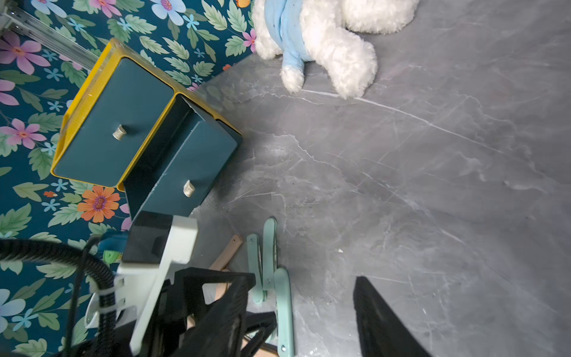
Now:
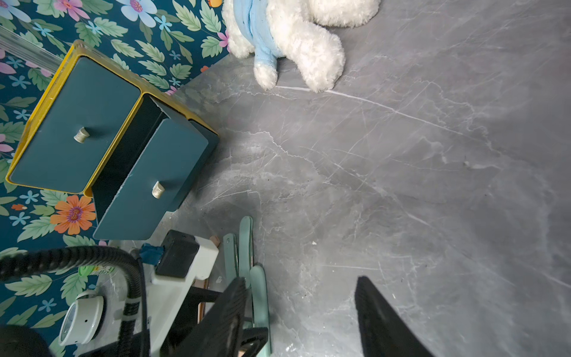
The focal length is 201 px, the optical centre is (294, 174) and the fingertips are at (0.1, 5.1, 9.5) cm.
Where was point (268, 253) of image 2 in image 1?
[293, 257]
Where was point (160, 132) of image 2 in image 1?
[195, 133]
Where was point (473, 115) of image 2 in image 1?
[515, 133]
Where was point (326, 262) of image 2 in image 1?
[353, 271]
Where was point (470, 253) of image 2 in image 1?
[508, 275]
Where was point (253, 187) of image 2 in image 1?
[277, 190]
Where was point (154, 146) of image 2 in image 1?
[188, 146]
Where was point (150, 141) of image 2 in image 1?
[186, 142]
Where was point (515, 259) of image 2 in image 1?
[558, 286]
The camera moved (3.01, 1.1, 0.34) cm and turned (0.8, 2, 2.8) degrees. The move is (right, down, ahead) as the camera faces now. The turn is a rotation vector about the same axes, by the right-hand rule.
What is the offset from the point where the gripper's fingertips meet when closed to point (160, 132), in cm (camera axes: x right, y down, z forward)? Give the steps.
Match in image 1: (195, 133)
Lens distortion: small
Without the rotation = (195, 133) rotated by (-0.8, -2, -2.8) degrees = (185, 140)
Parallax in x = 185 − 160 = 25 px
Pixels from centre = 185 − 294 = -109 px
Depth = (focal length × move right − pixels from centre × move ahead) ÷ parallax = (201 × 3.01 − (-109) × 0.34) ÷ 25 = (605.01 − (-37.06)) ÷ 25 = 642.07 ÷ 25 = 25.7 cm
Right of the camera ≈ -17.2 cm
Down from the camera ≈ -5.0 cm
Offset = (right, down, depth) − fingertips = (-17.2, -5.0, 25.7) − (0.1, 5.1, 9.5) = (-17.3, -10.1, 16.2) cm
Between the fingers? no
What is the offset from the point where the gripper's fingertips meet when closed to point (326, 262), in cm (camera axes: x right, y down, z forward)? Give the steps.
Match in image 1: (353, 271)
Lens distortion: small
Without the rotation = (353, 271) rotated by (-0.8, -2, -2.8) degrees = (351, 271)
Parallax in x = 351 − 326 = 25 px
Pixels from centre = 351 − 294 = 57 px
Depth = (focal length × move right − pixels from centre × move ahead) ÷ parallax = (201 × 3.01 − 57 × 0.34) ÷ 25 = (605.01 − 19.38) ÷ 25 = 585.63 ÷ 25 = 23.4 cm
Right of the camera ≈ 3.8 cm
Down from the camera ≈ 9.6 cm
Offset = (right, down, depth) − fingertips = (3.8, 9.6, 23.4) − (0.1, 5.1, 9.5) = (3.7, 4.5, 13.9) cm
Between the fingers? no
